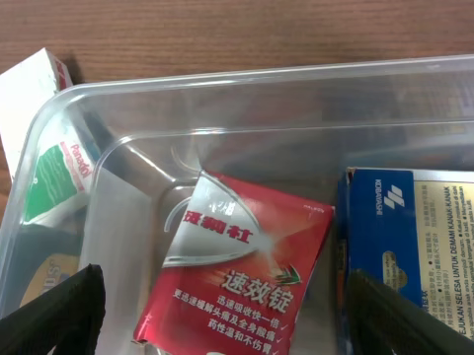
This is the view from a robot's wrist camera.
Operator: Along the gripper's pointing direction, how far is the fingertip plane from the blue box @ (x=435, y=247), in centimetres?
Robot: 4.3
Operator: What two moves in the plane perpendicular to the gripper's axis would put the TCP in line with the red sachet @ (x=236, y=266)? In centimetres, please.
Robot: right by 0.5; down by 2.2
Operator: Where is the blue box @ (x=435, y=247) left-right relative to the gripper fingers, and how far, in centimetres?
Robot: right by 9.3
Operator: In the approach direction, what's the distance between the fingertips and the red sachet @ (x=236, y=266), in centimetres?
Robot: 3.8
